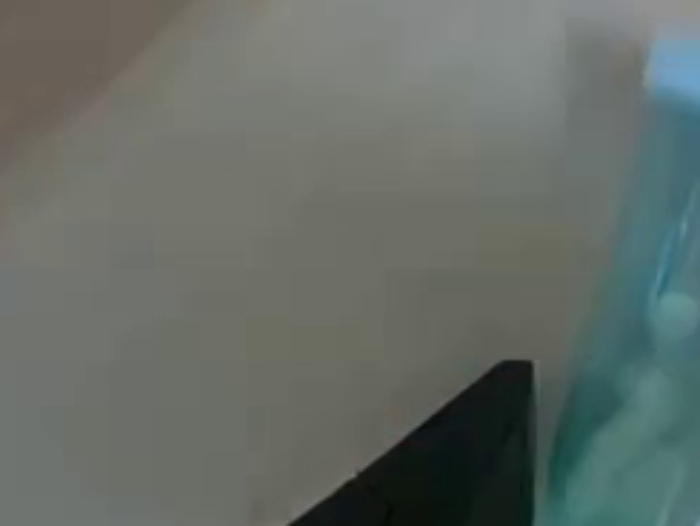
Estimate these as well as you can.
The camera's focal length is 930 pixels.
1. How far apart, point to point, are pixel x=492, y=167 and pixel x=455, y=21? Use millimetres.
Roughly 16 mm.
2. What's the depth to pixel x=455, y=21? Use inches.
3.9 in from the camera.
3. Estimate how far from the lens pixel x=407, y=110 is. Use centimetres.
About 10.0 cm from the camera.
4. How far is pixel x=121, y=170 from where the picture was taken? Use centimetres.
Roughly 9.8 cm.
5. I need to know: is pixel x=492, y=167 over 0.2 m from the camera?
nope
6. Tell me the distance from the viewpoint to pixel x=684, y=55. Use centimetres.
Close to 10.1 cm.
